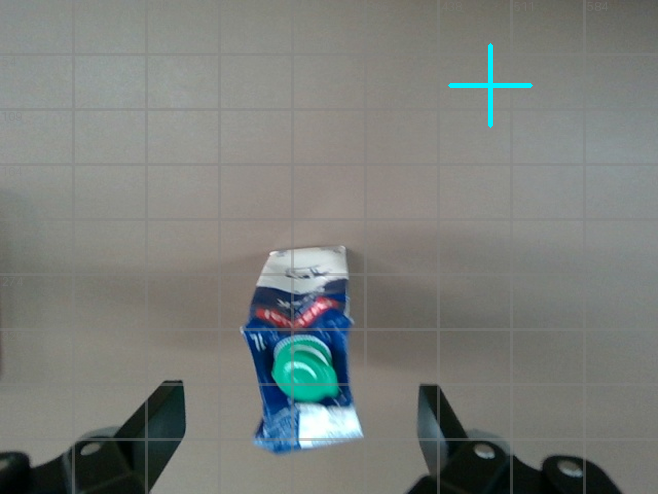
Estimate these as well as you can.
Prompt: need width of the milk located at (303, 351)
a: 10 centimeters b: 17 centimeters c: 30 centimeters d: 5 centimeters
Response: d

